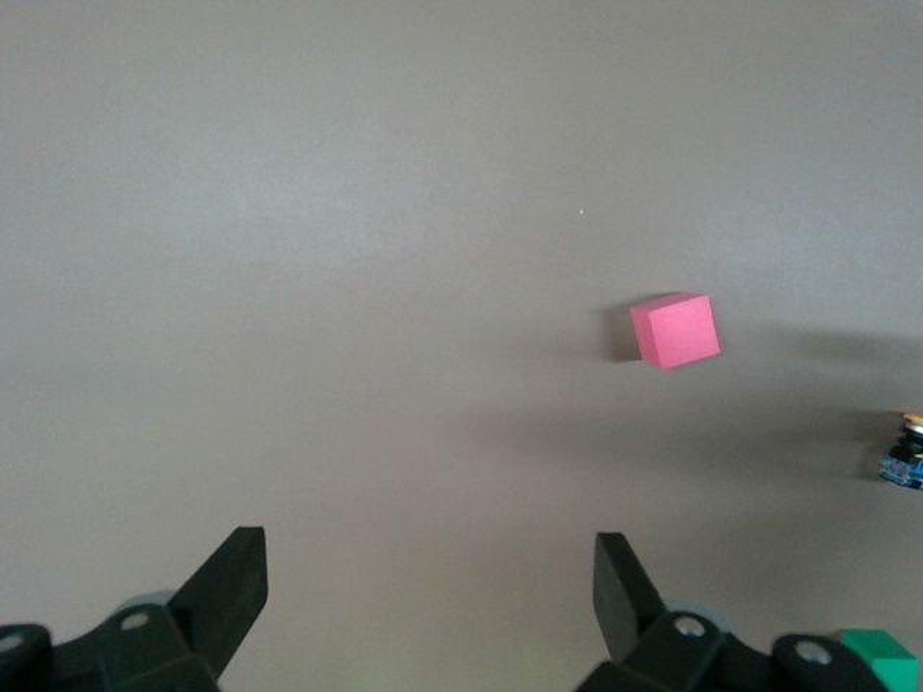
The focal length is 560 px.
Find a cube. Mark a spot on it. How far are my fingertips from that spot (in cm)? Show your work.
Where the fingertips would meet: at (430, 563), depth: about 16.4 cm
Cube: at (674, 325), depth: about 53.8 cm
Ahead = object depth - fingertip depth = 53.8 - 16.4 = 37.4 cm
Right of the fingertips: about 21.1 cm
Down from the fingertips: about -8.8 cm
Straight-line distance = sqrt(ahead^2 + right^2 + down^2) = sqrt(37.4^2 + 21.1^2 + (-8.8)^2) = 43.8 cm
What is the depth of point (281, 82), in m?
0.558
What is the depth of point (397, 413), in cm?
61.0
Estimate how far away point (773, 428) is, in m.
0.614
